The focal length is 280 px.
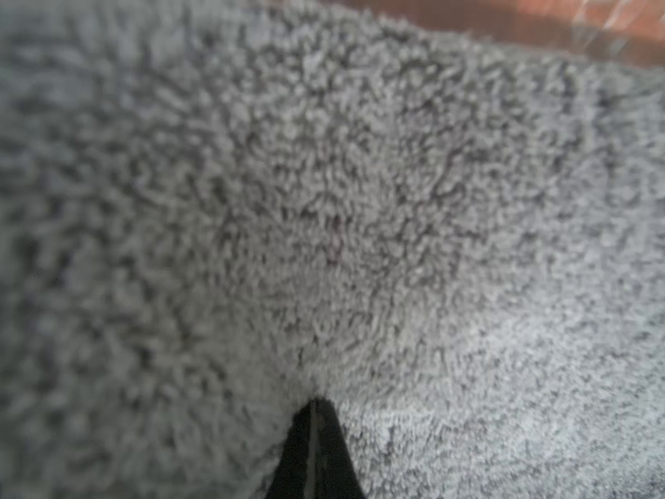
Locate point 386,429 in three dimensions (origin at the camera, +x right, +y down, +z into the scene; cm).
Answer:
(2.0, 6.4, 10.7)

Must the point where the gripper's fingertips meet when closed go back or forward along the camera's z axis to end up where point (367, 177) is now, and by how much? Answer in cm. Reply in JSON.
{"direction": "back", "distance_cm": 2.2}

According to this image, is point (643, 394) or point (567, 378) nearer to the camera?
point (567, 378)

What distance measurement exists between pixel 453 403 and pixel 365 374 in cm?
4.3

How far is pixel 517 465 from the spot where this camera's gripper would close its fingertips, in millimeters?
115

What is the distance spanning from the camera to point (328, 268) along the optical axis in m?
0.08

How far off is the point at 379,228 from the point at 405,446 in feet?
0.29

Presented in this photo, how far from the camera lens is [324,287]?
0.08m

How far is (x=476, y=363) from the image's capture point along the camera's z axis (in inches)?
4.07

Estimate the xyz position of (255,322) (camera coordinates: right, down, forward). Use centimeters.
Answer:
(-2.1, 1.8, 7.4)

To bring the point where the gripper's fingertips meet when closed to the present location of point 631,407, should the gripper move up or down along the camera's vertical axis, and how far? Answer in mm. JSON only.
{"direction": "down", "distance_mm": 21}

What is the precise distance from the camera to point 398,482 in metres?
0.12

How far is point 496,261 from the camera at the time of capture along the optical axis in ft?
0.29

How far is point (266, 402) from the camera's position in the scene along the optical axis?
84 millimetres

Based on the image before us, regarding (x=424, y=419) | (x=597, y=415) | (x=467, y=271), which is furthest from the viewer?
(x=597, y=415)

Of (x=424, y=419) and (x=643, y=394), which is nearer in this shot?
(x=424, y=419)

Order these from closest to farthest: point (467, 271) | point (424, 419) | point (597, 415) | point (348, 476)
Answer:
point (348, 476) → point (467, 271) → point (424, 419) → point (597, 415)

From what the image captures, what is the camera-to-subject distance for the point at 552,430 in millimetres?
134

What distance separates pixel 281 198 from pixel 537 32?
0.284ft

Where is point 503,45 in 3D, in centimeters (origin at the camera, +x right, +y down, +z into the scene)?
(4.5, -5.0, 7.6)

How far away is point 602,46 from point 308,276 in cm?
11.1

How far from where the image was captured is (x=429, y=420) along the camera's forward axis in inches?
4.37

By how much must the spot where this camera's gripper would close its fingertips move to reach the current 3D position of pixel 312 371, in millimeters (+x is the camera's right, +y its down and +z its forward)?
(0, -15, -7)

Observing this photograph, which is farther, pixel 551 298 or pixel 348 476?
pixel 551 298

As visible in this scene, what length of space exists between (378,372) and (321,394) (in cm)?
2.0

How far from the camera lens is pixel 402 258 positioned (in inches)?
3.24
